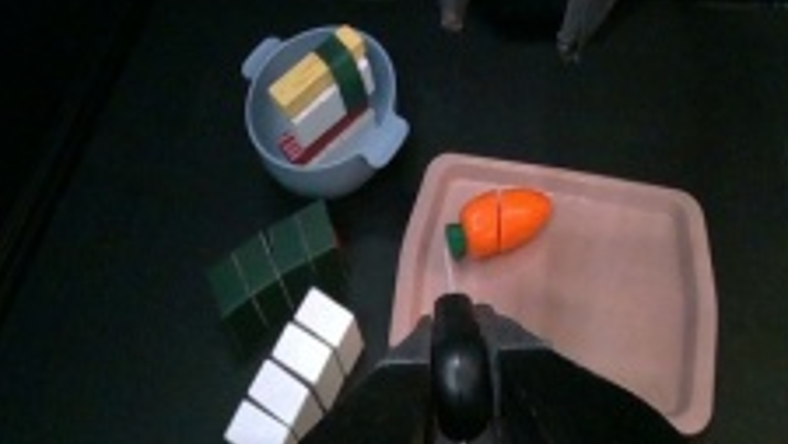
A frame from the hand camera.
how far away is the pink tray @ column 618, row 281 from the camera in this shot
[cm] 39.3 cm
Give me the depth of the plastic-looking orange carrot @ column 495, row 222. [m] 0.386 m
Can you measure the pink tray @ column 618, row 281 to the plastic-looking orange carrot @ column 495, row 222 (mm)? 94 mm
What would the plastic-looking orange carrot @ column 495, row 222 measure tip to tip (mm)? 60 mm
